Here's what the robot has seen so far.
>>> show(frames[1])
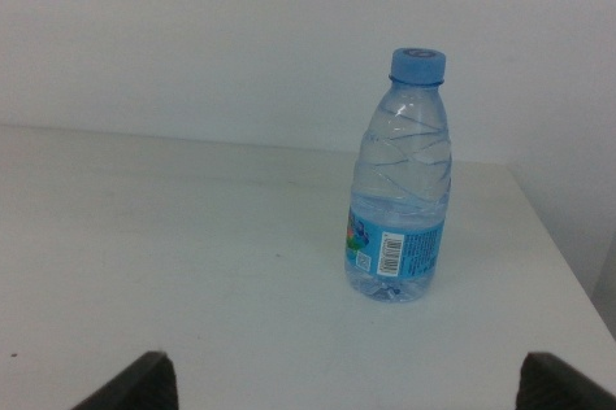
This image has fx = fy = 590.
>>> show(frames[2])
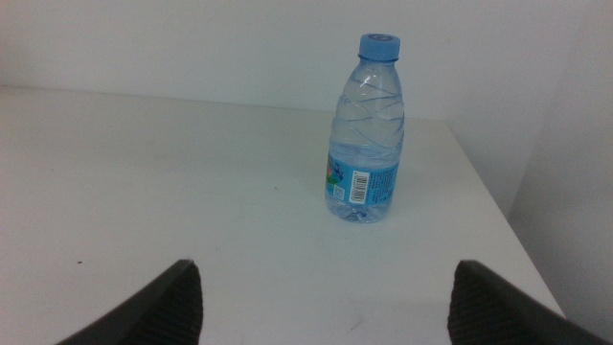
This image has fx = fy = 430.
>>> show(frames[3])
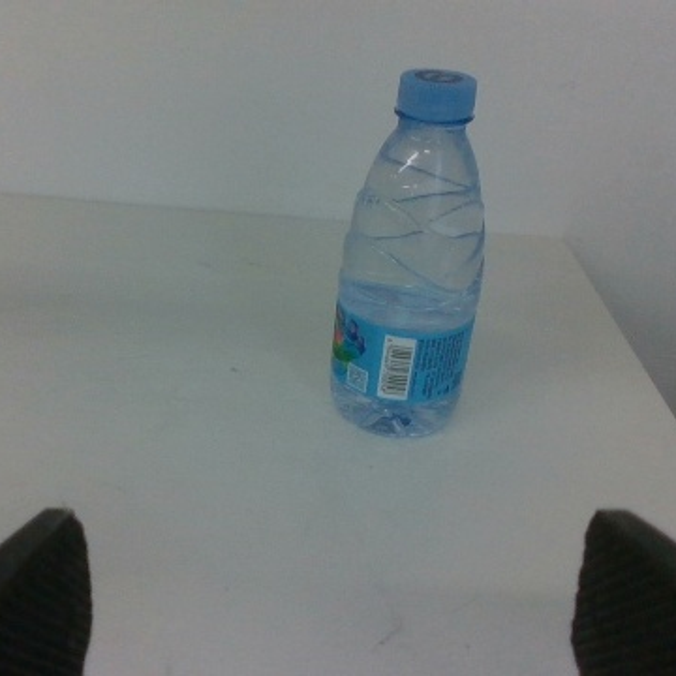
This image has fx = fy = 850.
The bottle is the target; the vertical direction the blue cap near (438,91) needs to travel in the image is down.
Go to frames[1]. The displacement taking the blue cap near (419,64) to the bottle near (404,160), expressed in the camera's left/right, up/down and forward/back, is 0.2 inches left, 2.2 inches down and 0.7 inches forward.
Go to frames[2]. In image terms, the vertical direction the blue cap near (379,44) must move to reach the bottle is down.
